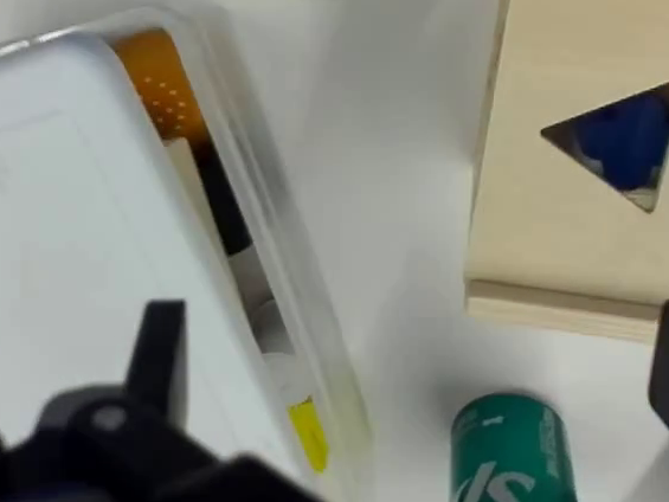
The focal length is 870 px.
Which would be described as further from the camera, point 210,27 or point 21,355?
point 210,27

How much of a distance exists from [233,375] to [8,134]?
0.14 metres

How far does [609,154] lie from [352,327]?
20.6 cm

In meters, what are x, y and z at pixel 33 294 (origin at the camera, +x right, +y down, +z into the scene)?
(-0.137, 0.020, 0.384)

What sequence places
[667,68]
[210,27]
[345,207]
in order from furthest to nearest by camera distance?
[345,207]
[210,27]
[667,68]

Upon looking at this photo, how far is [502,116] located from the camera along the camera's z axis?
305 millimetres

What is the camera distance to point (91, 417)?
0.368 ft

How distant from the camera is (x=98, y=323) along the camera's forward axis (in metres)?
0.38

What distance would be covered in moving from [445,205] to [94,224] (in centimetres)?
19.5

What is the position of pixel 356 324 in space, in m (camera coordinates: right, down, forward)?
(0.012, 0.043, 0.512)

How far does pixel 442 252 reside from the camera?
0.48 metres

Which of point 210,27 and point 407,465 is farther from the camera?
point 407,465

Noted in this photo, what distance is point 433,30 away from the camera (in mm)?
426

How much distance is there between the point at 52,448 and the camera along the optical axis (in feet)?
0.37

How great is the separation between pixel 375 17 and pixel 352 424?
0.727ft

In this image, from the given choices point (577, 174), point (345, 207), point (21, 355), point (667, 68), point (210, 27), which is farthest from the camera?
point (345, 207)

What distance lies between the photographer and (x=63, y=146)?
340 mm

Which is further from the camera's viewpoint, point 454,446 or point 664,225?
point 454,446

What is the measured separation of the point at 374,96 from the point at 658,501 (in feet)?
0.98

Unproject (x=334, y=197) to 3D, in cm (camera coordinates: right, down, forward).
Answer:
(-0.1, -3.0, 47.7)

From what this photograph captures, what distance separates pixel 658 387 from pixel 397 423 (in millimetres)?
389

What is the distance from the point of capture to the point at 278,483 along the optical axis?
0.10m

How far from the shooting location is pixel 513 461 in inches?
17.98
